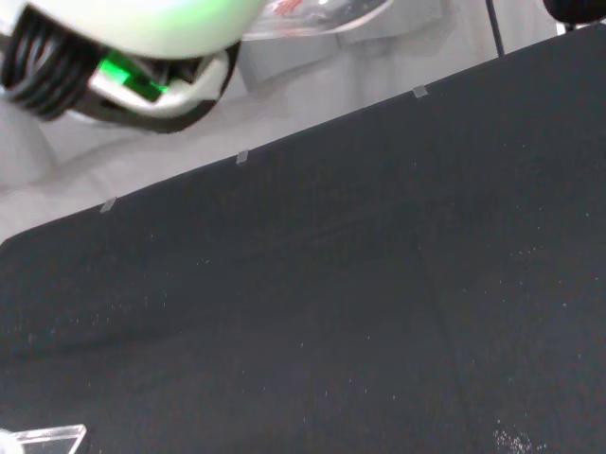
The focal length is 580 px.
In camera coordinates, the surface at <34, 228> has a depth of 101.9 cm.
From the lens, the surface at <433, 418> is about 39.4 cm away.
The surface at <428, 364> sits 43.5 cm from the camera.
The extra depth of the surface at <342, 198> over the surface at <197, 428> is 23.1 cm.
The surface at <80, 339> has a depth from the camera of 65.1 cm.
The surface at <141, 168> sits 118.3 cm from the camera.
